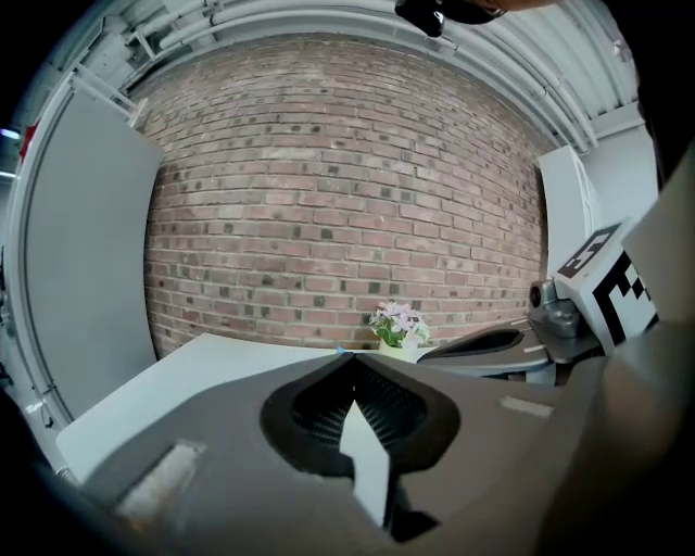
[INFO] the spot at (408,350)/the spot at (232,305) closer to camera: The spot at (408,350).
[INFO] the spot at (216,354) depth estimate: 390 mm.
[INFO] range delta the spot at (264,348) minus the spot at (397,369): 413 mm.
[INFO] the spot at (457,265) camera distance: 600 mm.
[INFO] the spot at (472,168) distance from viewpoint: 571 mm.
